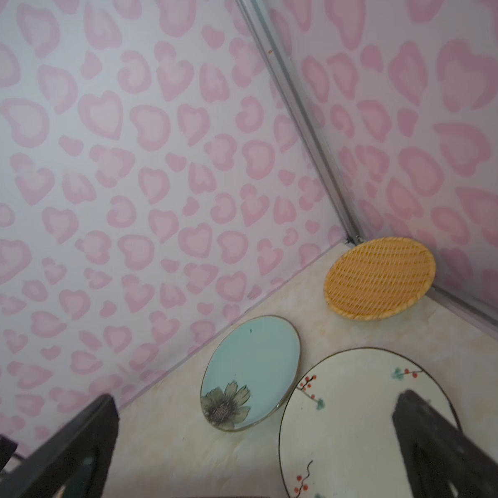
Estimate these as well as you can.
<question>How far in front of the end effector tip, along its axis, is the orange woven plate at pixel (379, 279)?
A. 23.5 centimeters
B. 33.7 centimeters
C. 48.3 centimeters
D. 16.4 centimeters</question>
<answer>B. 33.7 centimeters</answer>
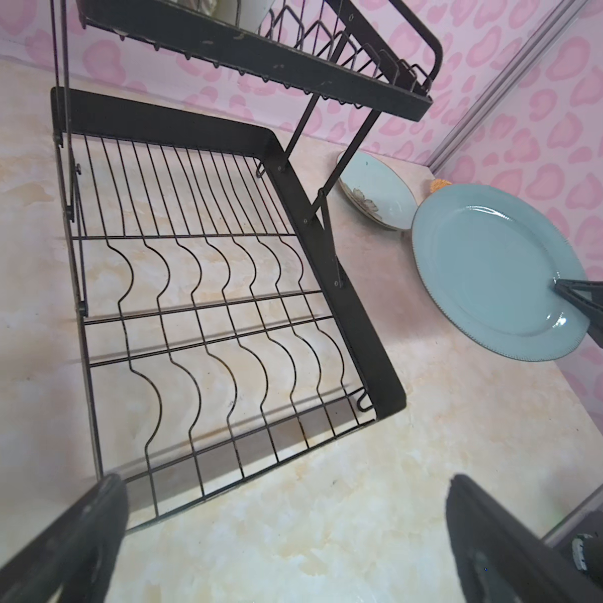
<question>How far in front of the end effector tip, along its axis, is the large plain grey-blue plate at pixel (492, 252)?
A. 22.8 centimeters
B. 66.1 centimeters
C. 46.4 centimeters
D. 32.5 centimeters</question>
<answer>D. 32.5 centimeters</answer>
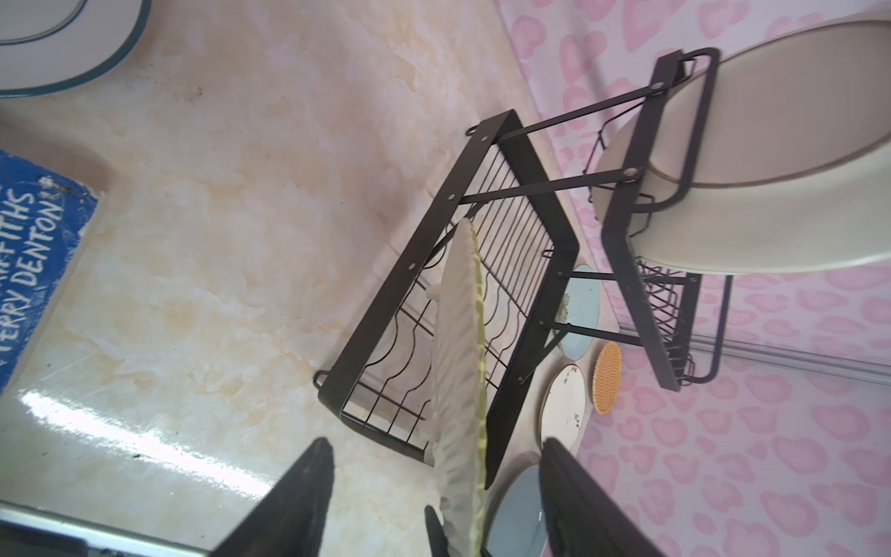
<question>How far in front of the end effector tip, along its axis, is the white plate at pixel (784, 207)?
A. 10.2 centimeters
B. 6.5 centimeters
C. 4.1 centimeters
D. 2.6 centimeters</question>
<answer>A. 10.2 centimeters</answer>
